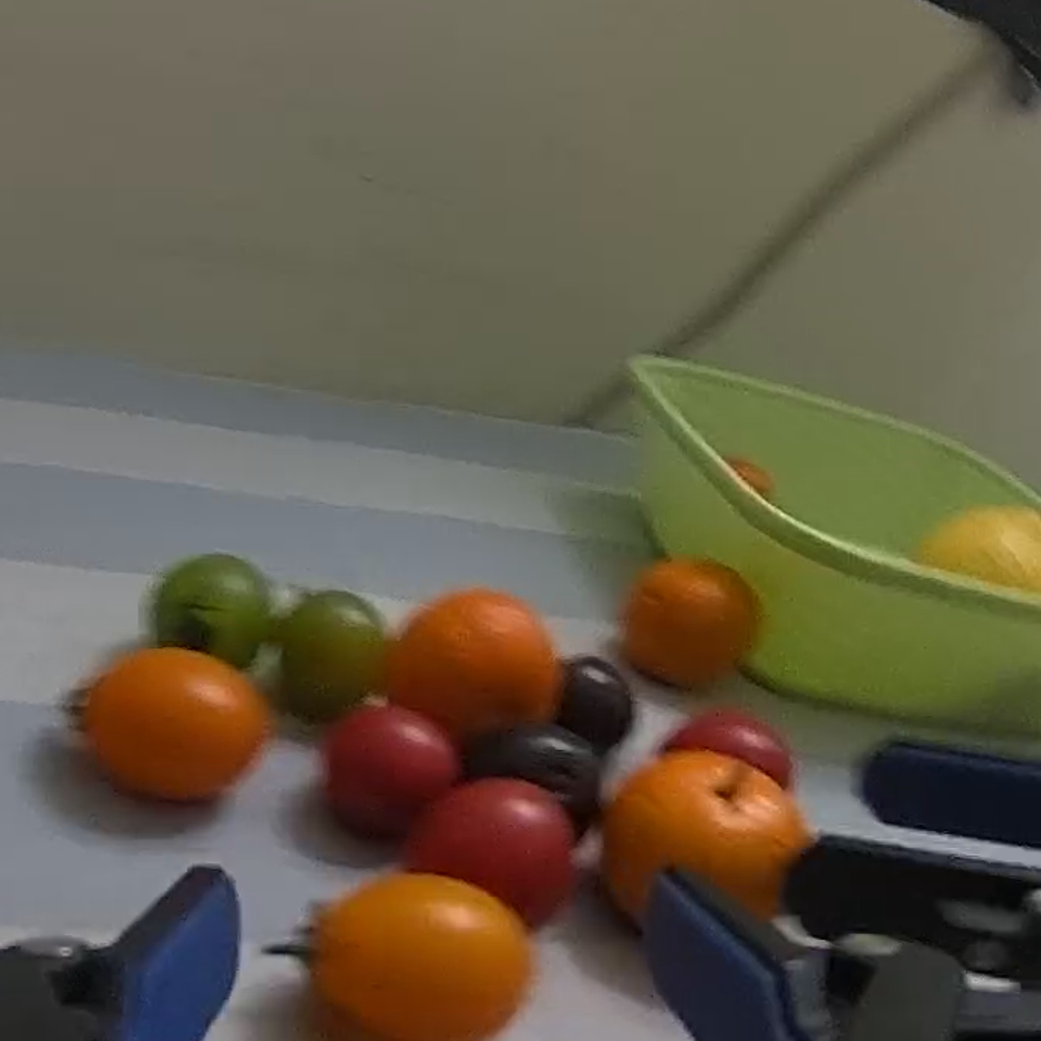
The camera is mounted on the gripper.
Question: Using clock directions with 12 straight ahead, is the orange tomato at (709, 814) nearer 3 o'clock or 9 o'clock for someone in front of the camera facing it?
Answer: 9 o'clock

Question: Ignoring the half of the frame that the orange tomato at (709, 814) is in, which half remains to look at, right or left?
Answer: left

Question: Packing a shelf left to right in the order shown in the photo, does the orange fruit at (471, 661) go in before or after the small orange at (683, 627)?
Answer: before

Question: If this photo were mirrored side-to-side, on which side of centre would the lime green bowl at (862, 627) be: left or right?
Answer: left

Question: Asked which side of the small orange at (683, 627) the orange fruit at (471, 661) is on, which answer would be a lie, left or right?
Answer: right

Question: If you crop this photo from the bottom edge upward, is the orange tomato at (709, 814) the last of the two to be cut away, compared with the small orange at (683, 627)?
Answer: no

